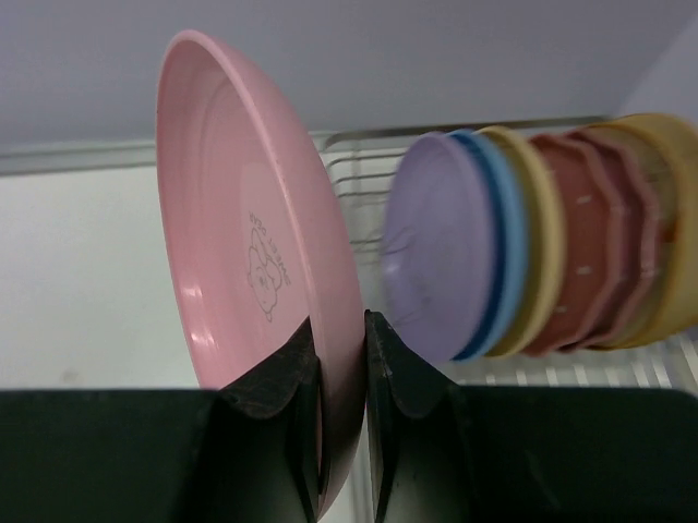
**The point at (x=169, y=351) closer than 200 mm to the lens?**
no

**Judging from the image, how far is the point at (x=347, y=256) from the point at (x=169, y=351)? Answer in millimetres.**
~396 mm

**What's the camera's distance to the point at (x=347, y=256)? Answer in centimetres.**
~11.0 cm

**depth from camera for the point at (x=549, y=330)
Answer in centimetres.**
~33.1 cm

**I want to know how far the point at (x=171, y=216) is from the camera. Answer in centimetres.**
~25.5 cm

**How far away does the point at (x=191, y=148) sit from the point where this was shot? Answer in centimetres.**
~22.7 cm

